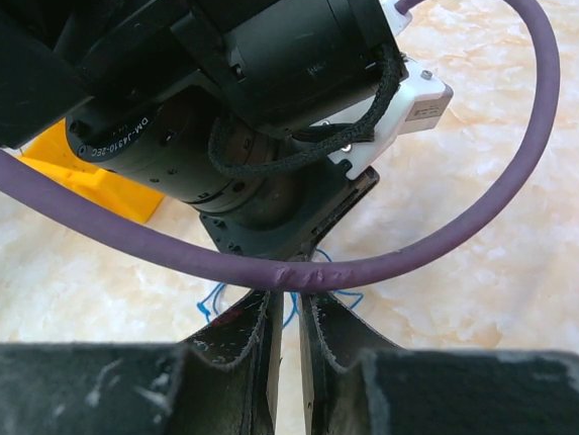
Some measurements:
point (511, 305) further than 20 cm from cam Yes
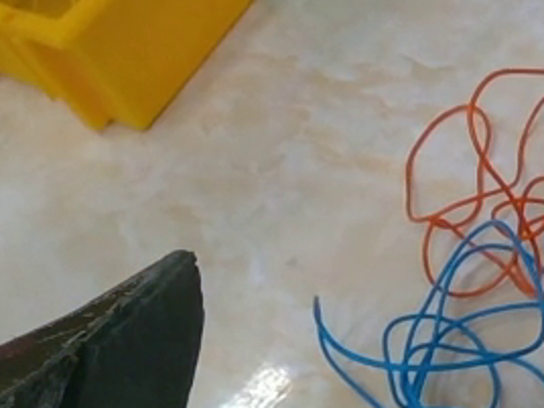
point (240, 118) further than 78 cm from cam No
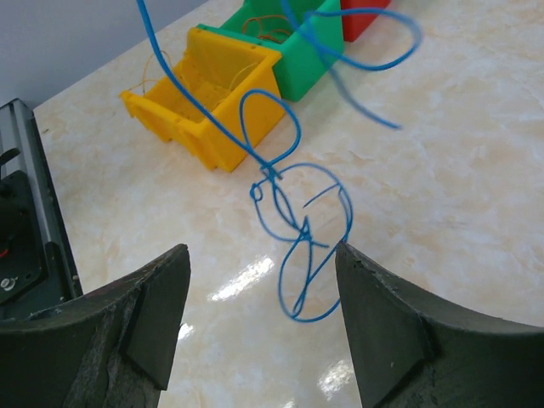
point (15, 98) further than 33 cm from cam Yes
